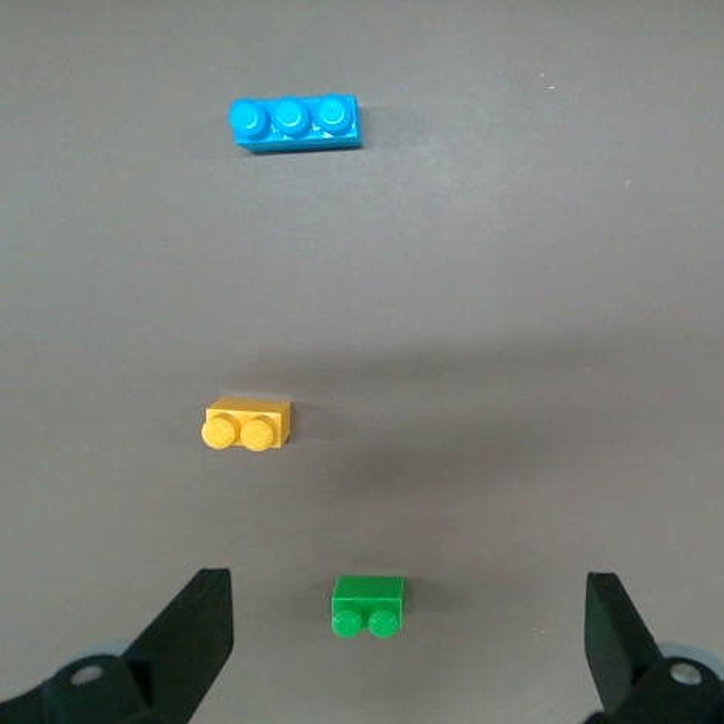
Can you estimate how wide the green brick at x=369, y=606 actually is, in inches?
I'd estimate 2.5 in.
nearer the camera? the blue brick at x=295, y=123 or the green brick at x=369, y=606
the blue brick
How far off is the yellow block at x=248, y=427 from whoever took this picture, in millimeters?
I'd say 485 mm.
